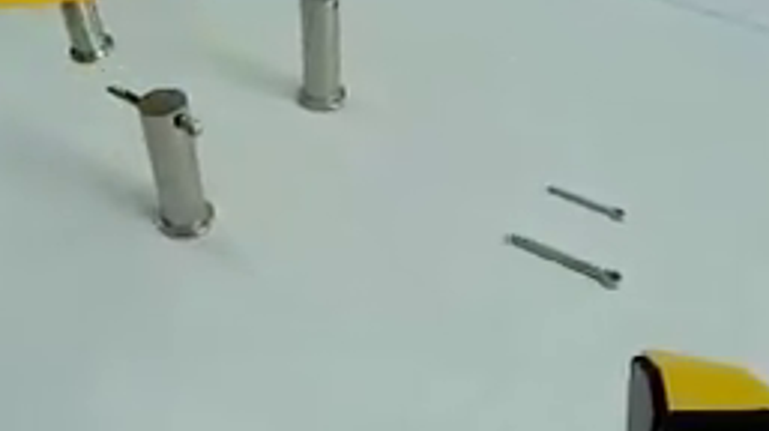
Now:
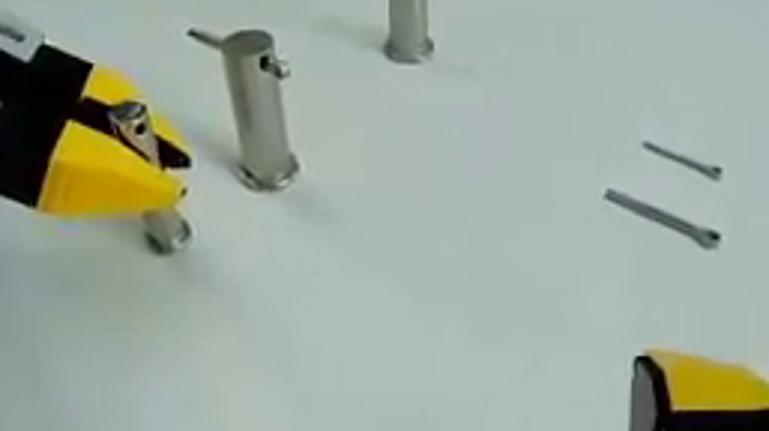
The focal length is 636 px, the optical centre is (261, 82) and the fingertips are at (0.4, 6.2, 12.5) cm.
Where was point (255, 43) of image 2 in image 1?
[169, 102]
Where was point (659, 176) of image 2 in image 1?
[562, 218]
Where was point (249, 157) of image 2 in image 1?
[167, 206]
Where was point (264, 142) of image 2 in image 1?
[181, 193]
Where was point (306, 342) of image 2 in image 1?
[225, 383]
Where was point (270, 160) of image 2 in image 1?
[187, 209]
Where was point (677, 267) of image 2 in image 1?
[579, 307]
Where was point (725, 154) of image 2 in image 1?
[629, 194]
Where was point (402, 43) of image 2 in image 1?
[315, 91]
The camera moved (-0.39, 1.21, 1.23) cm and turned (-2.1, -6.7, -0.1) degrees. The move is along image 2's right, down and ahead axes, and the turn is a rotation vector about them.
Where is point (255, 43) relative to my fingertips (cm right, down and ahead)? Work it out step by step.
Same point in image 1: (169, 102)
Lens distortion: small
Corrected for the turn = (169, 102) rotated by (2.1, 6.7, 0.1) degrees = (244, 78)
Shift in y = 78 − 43 = 35 px
Pixels from centre = 78 − 82 = -4 px
Depth = (focal length × move down − pixels from centre × move ahead) ÷ shift = (636 × 1.21 − (-4) × 1.23) ÷ 35 = (769.56 − (-4.92)) ÷ 35 = 774.48 ÷ 35 = 22.1 cm
Right of the camera = (x − centre x) × depth ÷ focal length = (255 − 261) × 22.1 ÷ 636 = -0.2 cm
Down from the camera = (y − centre y) × depth ÷ focal length = (43 − 82) × 22.1 ÷ 636 = -1.4 cm
From the fingertips = (right, down, depth) − fingertips = (-0.2, -1.4, 22.1) − (0.4, 6.2, 12.5) = (-0.6, -7.6, 9.6) cm
Would the fingertips close on that exact spot? no
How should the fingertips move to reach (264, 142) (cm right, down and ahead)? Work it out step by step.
Same point in image 1: (181, 193)
Lens distortion: small
Corrected for the turn = (181, 193) rotated by (2.1, 6.7, 0.1) degrees = (256, 168)
Shift in y = 168 − 142 = 26 px
Pixels from centre = 168 − 82 = 86 px
Depth = (focal length × move down − pixels from centre × move ahead) ÷ shift = (636 × 1.21 − 86 × 1.23) ÷ 26 = (769.56 − 105.78) ÷ 26 = 663.78 ÷ 26 = 25.5 cm
Right of the camera = (x − centre x) × depth ÷ focal length = (264 − 261) × 25.5 ÷ 636 = 0.1 cm
Down from the camera = (y − centre y) × depth ÷ focal length = (142 − 82) × 25.5 ÷ 636 = 2.4 cm
From the fingertips = (right, down, depth) − fingertips = (0.1, 2.4, 25.5) − (0.4, 6.2, 12.5) = (-0.3, -3.8, 13.0) cm
Would the fingertips close on that exact spot? no
